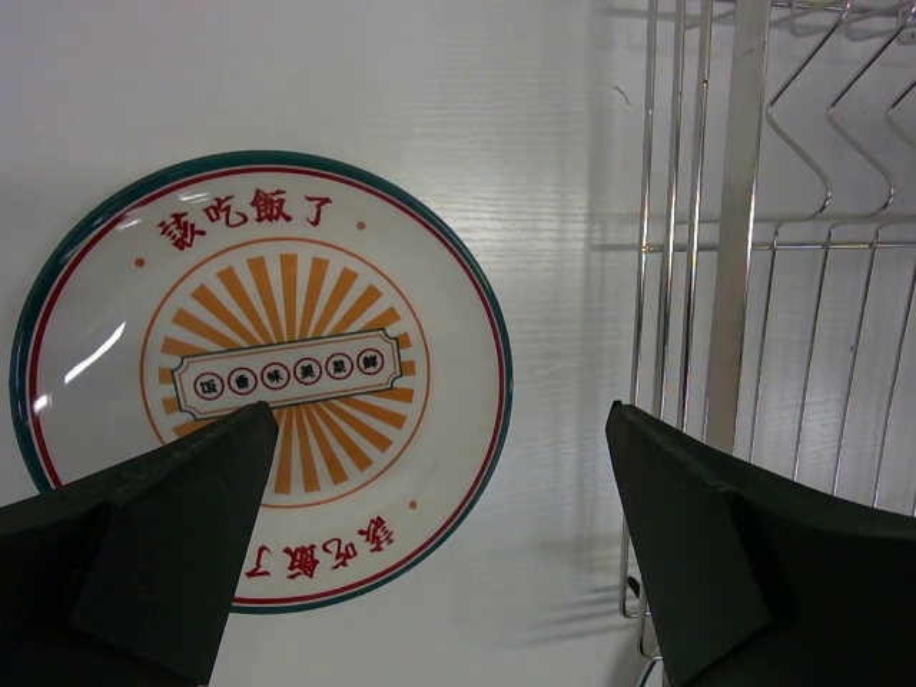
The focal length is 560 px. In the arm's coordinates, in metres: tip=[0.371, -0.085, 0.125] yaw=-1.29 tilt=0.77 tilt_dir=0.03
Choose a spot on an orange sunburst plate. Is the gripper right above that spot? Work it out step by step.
Orange sunburst plate: at (265, 378)
Spot straight below the gripper: (390, 352)
Offset right in the image ≈ -0.055 m
Offset up in the image ≈ -0.009 m
Image right, in the arm's axes = (cos(yaw), sin(yaw)) = (cos(-1.29), sin(-1.29)) = (0.277, -0.961)
Image up, in the arm's axes = (-sin(yaw), cos(yaw)) = (0.961, 0.277)
Move = offset right × image right + offset up × image up = -0.055 × (0.277, -0.961) + (-0.009) × (0.961, 0.277) = (-0.024, 0.050) m
Target = tip + move = (0.371, -0.085) + (-0.024, 0.050) = (0.347, -0.035) m
Length of the move = √((-0.024)² + 0.050²) = 0.055 m
Lined up (within 0.02 m)? 0.055 ≥ 0.02, so no
